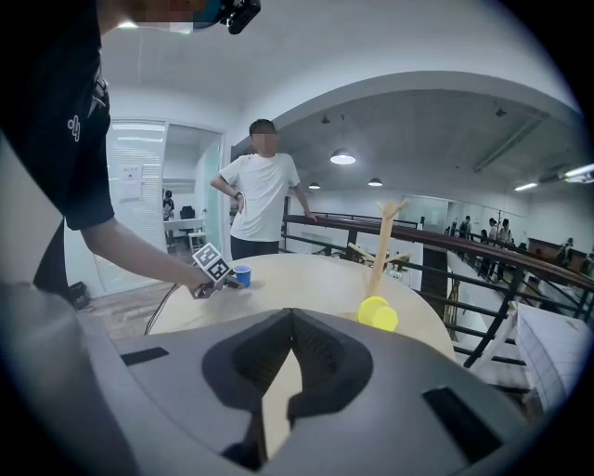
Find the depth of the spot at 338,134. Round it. 3.2 m
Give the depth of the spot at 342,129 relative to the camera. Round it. 3.0 m
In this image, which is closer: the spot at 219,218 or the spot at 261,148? The spot at 261,148
